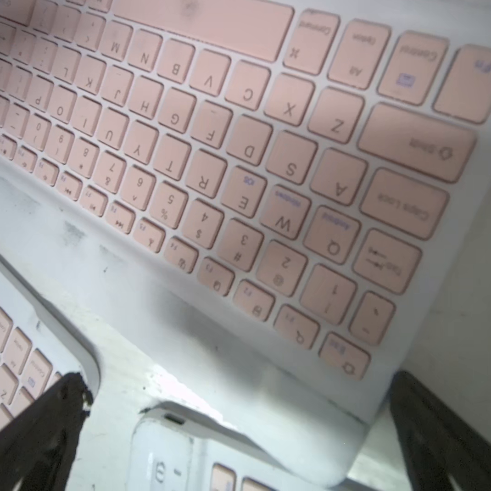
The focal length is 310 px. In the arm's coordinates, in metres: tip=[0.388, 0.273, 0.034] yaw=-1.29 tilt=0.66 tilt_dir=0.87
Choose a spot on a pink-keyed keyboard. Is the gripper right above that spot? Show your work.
Pink-keyed keyboard: at (264, 138)
Where the gripper would land: (260, 363)
Error right in the image ≈ 0.003 m
Error up in the image ≈ 0.077 m
Image right, in the arm's axes = (cos(yaw), sin(yaw)) = (cos(-1.29), sin(-1.29)) = (0.277, -0.961)
Image up, in the arm's axes = (-sin(yaw), cos(yaw)) = (0.961, 0.277)
Move = error right × image right + error up × image up = 0.003 × (0.277, -0.961) + 0.077 × (0.961, 0.277) = (0.075, 0.018) m
New position = tip + move = (0.388, 0.273) + (0.075, 0.018) = (0.463, 0.291) m
Distance to move = √(0.075² + 0.018²) = 0.077 m
Lined up (within 0.02 m)? 0.077 ≥ 0.02, so no
